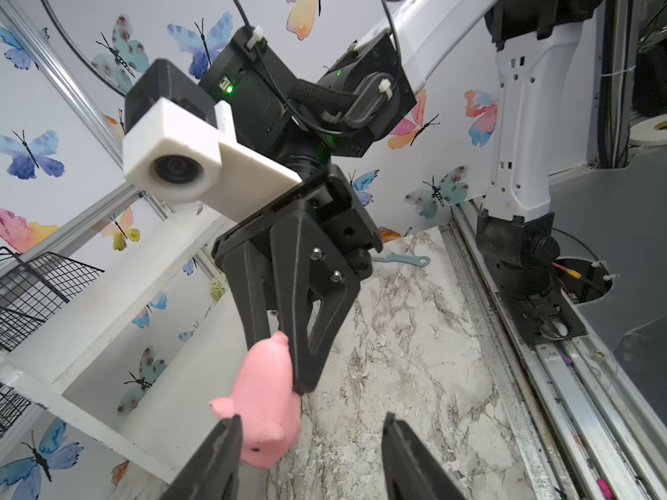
Compared with the marble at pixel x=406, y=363, is the pink pig on the right or the left in the picture?

left

depth check: moving the marble to the pink pig, does it go closer to the camera or farther from it?

closer

